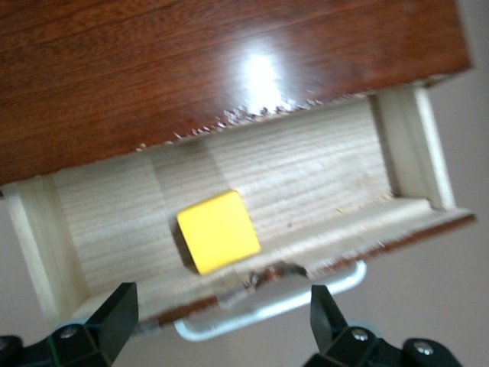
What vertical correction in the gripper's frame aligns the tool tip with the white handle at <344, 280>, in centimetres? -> The up/down offset of the white handle at <344, 280> from the tool axis, in the tool frame, is 3.3 centimetres down.
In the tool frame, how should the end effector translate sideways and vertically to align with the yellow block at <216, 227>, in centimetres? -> The alignment correction needed for the yellow block at <216, 227> in the tool frame is 1.0 centimetres to the left and 2.3 centimetres up.
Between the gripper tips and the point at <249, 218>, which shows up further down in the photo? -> The gripper tips are further down in the photo.
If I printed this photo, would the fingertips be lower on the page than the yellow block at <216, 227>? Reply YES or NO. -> YES.
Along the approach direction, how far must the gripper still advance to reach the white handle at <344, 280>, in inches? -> It's 3.3 inches.
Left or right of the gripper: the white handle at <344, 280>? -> My answer: right.
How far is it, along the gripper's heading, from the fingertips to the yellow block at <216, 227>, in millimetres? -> 54 millimetres from the fingertips.
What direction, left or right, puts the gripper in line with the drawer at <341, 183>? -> Hmm, right.
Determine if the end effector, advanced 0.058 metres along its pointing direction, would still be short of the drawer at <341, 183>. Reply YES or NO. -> YES
